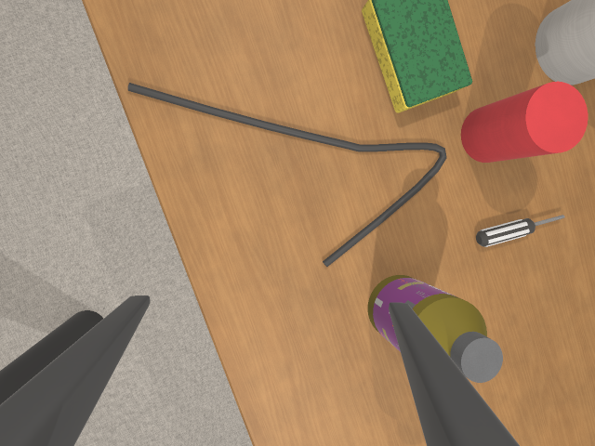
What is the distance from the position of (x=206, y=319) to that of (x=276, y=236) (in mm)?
97

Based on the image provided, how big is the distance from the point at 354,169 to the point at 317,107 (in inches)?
2.62

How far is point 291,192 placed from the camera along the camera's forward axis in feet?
1.219

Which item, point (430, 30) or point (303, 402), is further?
point (303, 402)

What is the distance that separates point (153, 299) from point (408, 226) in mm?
789

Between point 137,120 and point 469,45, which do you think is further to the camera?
point 469,45

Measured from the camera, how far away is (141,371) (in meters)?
1.010

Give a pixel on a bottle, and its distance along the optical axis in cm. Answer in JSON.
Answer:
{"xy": [442, 321], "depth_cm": 28.9}

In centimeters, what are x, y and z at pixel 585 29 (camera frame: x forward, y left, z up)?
(34.8, -24.6, 16.6)

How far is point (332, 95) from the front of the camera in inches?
14.67

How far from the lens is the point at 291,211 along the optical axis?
0.373m

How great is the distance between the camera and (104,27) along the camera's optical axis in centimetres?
33.7

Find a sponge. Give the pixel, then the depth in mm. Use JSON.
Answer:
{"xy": [416, 49], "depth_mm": 351}

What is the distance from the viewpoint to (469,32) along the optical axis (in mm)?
391

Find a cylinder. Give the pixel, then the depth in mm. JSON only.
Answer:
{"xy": [526, 124], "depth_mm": 310}

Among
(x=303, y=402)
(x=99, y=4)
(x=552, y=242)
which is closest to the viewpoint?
(x=99, y=4)

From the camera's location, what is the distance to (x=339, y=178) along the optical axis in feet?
1.242

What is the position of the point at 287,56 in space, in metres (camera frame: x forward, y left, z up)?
(0.364, 0.009, 0.149)

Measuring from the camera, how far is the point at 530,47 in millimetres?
403

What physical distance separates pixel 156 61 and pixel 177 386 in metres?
0.896

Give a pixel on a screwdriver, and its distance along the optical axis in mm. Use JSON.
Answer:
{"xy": [509, 230], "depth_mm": 393}
